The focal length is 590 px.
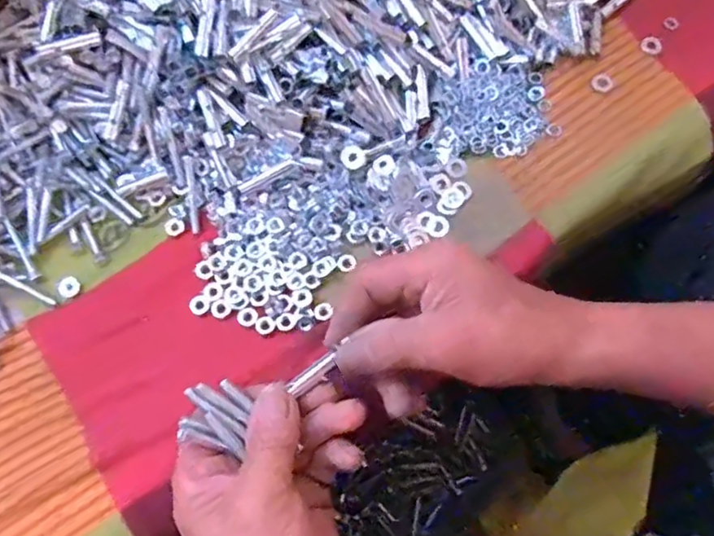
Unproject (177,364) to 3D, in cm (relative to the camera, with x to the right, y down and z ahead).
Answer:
(-12.7, 6.8, 41.9)

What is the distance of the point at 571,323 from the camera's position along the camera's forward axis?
329 mm

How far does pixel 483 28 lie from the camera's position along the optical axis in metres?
0.484

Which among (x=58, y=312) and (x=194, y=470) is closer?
(x=194, y=470)

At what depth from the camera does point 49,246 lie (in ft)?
1.454

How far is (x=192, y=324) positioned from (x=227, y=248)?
0.200 ft

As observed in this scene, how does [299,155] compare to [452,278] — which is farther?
[299,155]

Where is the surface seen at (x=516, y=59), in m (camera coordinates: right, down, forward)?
(0.129, -0.169, 0.481)

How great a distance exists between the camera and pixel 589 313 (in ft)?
1.089

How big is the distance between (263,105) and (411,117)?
0.384ft

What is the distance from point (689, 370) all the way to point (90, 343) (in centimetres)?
38.3

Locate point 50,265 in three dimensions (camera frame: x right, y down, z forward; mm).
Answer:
(-228, -2, 442)

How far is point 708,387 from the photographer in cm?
31.2

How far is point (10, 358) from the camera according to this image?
42.9 centimetres

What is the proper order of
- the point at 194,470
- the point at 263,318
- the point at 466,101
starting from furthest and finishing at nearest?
the point at 466,101 > the point at 263,318 > the point at 194,470

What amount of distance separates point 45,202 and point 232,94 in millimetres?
162

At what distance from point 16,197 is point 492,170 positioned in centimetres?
36.7

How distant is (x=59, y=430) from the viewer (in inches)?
17.61

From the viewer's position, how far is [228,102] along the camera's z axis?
437 millimetres

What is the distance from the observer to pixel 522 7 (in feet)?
1.614

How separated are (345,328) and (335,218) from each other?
13.3cm

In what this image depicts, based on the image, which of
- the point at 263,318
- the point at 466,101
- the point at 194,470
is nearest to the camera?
the point at 194,470

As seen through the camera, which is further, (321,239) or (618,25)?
(618,25)
